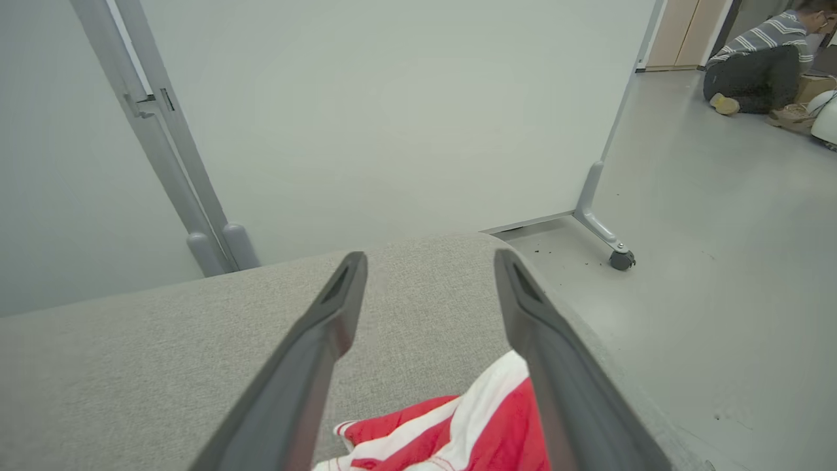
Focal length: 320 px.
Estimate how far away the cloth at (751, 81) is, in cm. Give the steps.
Physical span: about 37.6 cm
Edge pixels: (746, 54), (758, 113)
Span in the image = sqrt((758 - 746)^2 + (113 - 54)^2) = 60 px
Distance = focal length * physical span / span in the image = 320 * 37.6 / 60 = 200.5 cm
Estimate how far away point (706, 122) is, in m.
1.93
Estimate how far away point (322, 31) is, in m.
0.50
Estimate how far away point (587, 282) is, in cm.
84.8
